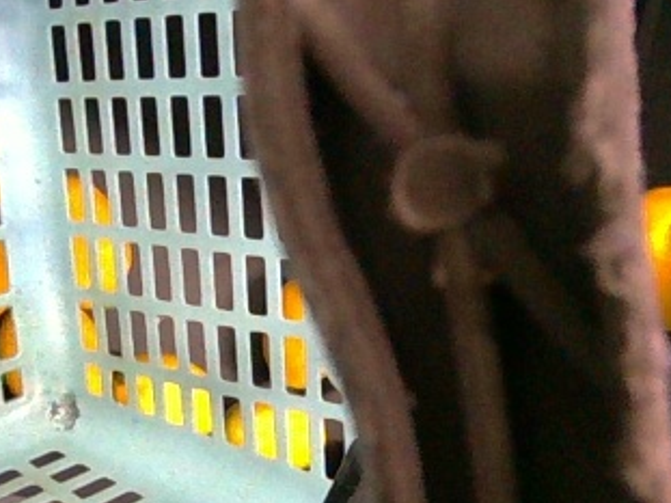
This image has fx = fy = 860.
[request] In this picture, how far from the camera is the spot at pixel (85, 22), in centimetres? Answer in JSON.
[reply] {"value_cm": 30.9}
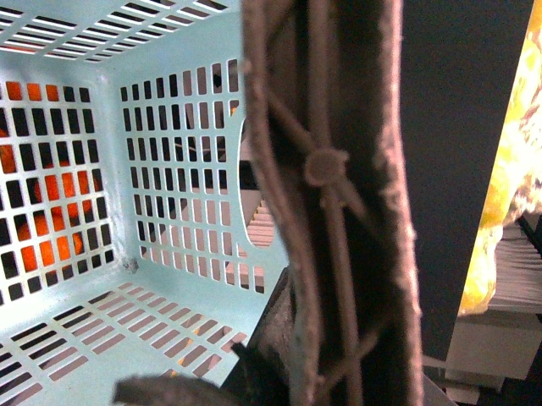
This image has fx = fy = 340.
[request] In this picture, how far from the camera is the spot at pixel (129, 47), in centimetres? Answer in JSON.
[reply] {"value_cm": 26.9}
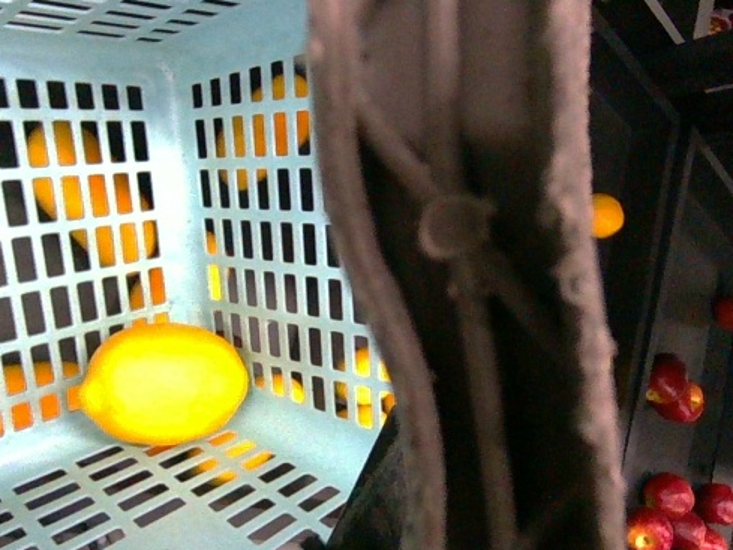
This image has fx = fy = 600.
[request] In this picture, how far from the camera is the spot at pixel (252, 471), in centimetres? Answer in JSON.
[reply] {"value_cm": 29.2}
